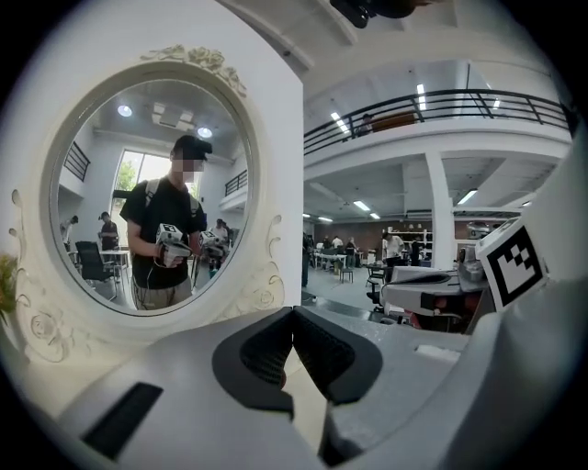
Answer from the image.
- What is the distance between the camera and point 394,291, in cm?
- 14.5 cm from the camera.
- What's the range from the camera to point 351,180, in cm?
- Looks like 285.5 cm.
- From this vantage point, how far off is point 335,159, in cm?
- Maybe 228.3 cm.
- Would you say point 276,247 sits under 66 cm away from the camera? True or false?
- true
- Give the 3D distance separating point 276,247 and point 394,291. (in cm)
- Around 30.3 cm, point to point.
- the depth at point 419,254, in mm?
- Its depth is about 3919 mm.
